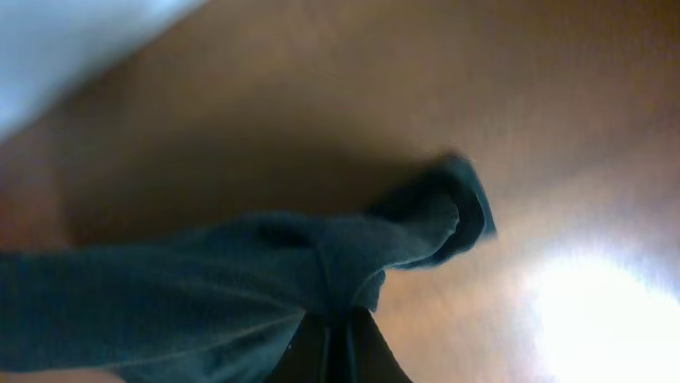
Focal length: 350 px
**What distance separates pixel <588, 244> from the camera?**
It's 37.5 cm away.

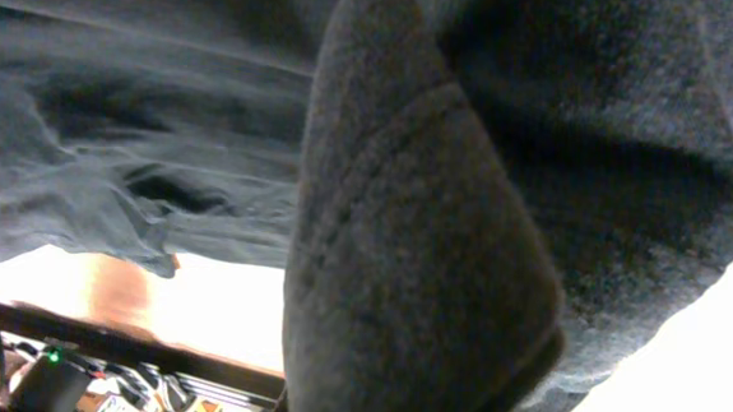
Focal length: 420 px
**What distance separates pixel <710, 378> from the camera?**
It's 23.2 cm away.

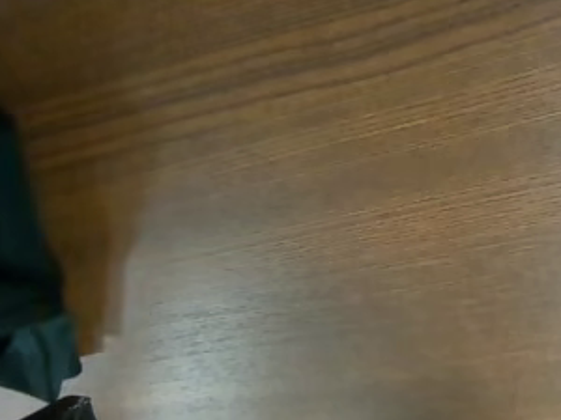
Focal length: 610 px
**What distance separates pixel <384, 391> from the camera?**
It's 36.6 cm away.

